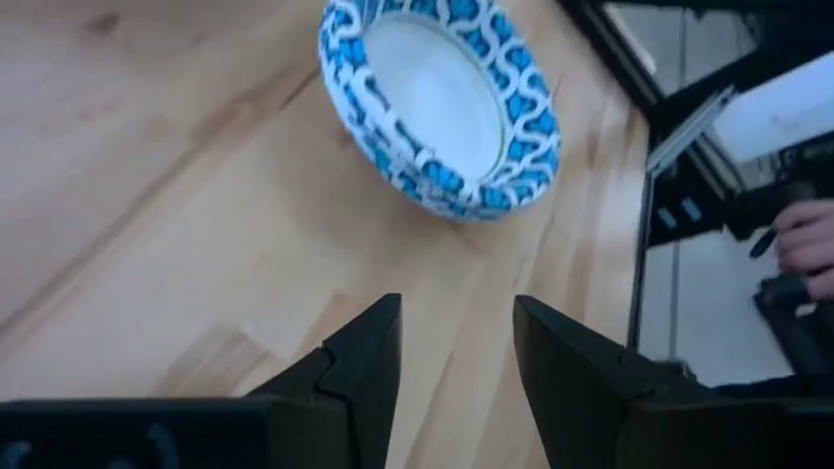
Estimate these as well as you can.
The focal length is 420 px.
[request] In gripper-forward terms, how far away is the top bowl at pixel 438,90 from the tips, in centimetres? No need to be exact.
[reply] 24
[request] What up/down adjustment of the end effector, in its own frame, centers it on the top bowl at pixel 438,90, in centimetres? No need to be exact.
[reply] up by 5
